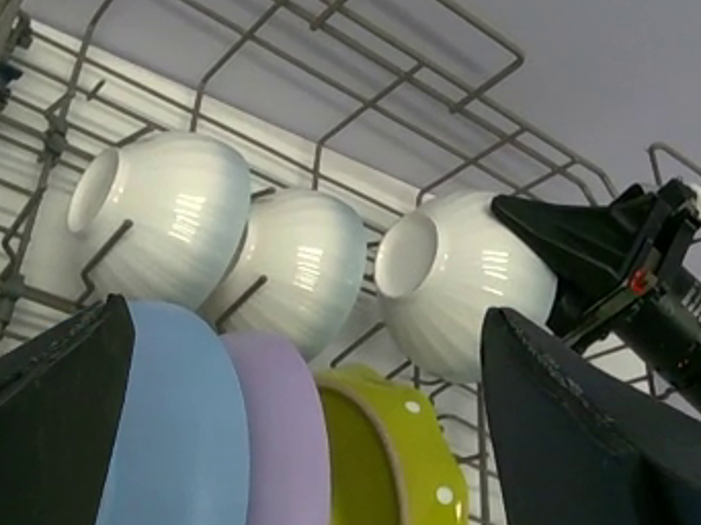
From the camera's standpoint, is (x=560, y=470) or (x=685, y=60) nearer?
(x=560, y=470)

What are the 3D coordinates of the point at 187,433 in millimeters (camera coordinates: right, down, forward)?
(-56, 59, 277)

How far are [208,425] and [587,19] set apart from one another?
39.3cm

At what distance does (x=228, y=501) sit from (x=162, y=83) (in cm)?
38.9

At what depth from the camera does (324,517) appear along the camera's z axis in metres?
0.275

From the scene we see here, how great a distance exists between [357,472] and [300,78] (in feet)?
1.084

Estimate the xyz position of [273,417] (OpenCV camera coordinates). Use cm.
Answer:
(-2.8, 5.6, 29.2)

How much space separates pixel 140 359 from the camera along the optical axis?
306mm

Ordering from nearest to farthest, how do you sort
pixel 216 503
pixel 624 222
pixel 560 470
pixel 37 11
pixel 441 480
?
pixel 560 470 < pixel 216 503 < pixel 441 480 < pixel 624 222 < pixel 37 11

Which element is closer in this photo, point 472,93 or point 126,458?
point 126,458

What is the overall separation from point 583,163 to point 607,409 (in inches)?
23.02

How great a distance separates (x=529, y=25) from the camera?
0.537 meters

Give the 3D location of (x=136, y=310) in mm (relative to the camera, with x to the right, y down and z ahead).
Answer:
(-89, 20, 334)

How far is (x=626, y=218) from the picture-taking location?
448 mm

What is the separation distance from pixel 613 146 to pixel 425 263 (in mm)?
296

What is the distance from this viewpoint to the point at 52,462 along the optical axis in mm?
112

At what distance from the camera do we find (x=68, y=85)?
1.670 ft

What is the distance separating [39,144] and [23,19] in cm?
8.3

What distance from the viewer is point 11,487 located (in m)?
0.099

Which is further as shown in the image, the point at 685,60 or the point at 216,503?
the point at 685,60

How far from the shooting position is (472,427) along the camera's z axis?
2.165ft

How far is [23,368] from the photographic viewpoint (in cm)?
10.9

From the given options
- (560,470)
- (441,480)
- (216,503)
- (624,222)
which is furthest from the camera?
(624,222)
